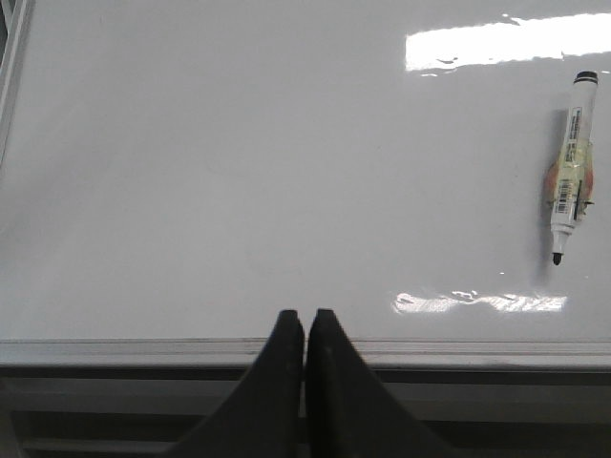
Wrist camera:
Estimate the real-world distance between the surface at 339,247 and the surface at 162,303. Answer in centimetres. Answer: 13.6
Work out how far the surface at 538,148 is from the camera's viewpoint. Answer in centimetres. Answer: 34.8
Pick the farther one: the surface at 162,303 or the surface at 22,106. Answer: surface at 22,106
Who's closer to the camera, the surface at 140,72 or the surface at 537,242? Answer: surface at 537,242
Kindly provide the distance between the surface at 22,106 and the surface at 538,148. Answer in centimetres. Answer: 42.4
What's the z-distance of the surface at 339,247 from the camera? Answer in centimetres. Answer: 34.5
